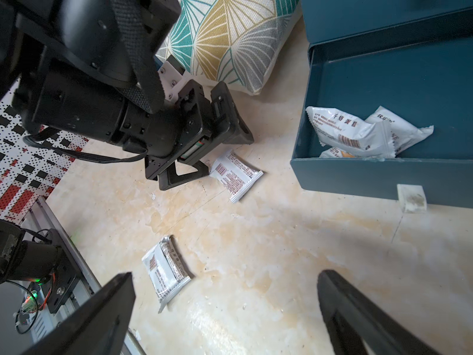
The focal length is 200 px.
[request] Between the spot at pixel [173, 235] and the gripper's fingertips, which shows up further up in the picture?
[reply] the spot at pixel [173, 235]
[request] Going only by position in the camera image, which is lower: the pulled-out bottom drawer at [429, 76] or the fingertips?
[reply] the fingertips
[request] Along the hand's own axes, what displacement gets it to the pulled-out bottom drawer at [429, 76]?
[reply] 23.2 centimetres right, 8.0 centimetres up, 18.6 centimetres forward
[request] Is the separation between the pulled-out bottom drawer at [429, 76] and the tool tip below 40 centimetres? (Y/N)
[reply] Y
